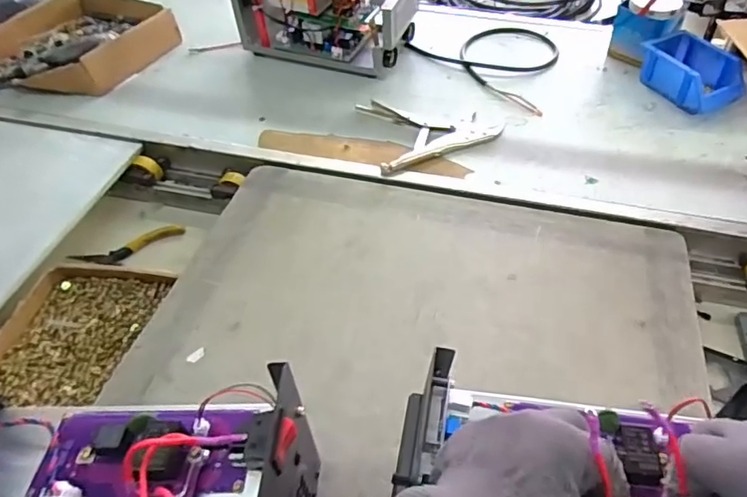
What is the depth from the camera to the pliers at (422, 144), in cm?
83.1
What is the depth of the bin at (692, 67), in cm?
90.3
